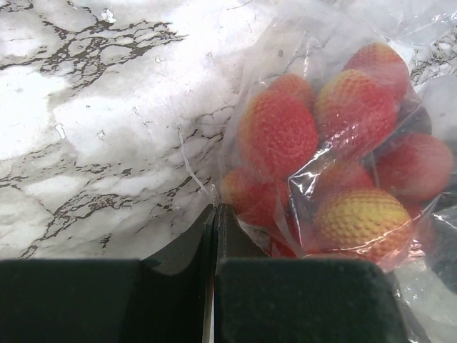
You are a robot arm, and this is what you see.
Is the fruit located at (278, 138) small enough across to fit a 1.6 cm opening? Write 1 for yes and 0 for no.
0
